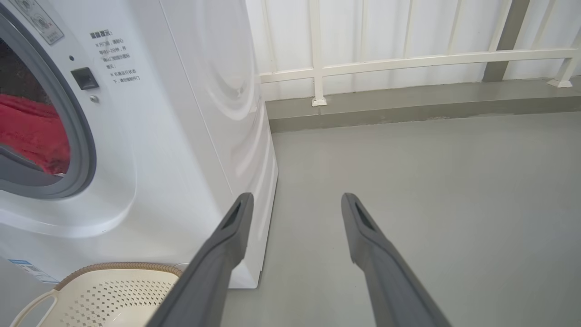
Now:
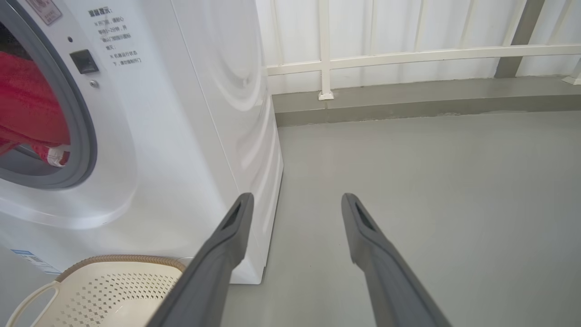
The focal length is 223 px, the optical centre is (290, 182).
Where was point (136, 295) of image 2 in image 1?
[134, 302]
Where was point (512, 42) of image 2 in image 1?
[497, 48]
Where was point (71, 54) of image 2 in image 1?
[73, 72]
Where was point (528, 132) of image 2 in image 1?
[515, 134]
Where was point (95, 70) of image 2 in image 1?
[95, 86]
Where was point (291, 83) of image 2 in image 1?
[285, 90]
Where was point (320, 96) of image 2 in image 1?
[313, 102]
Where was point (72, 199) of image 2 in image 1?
[71, 208]
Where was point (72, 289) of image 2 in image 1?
[70, 297]
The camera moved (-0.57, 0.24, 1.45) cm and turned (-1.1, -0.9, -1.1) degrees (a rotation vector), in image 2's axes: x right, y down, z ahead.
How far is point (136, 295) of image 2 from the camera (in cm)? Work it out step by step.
Same point in image 1: (134, 302)
Lens distortion: small
With the camera's turn undone = (134, 302) rotated by (1.1, 0.9, 1.1) degrees = (138, 292)
Disparity in y = 292 − 295 = -3 px, too small to triangulate
Depth ≈ 48.3 cm
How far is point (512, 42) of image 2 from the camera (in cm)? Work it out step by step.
Same point in image 1: (497, 48)
Lens distortion: too large to triangulate
Depth ≈ 90.2 cm
